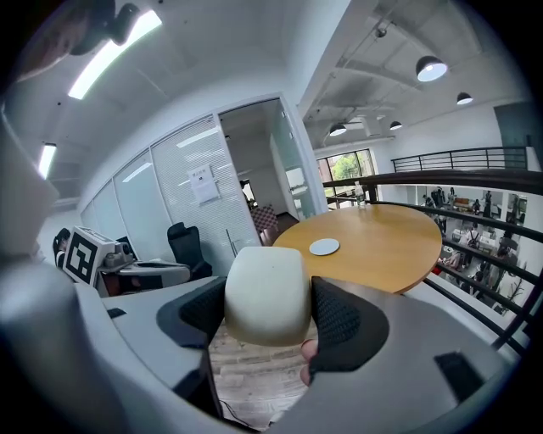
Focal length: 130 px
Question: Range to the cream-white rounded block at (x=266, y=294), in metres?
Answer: approx. 0.070 m

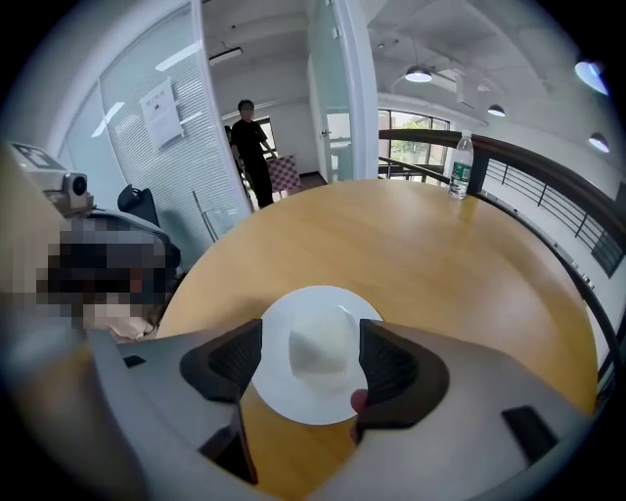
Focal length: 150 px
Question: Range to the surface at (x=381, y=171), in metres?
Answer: approx. 3.889 m

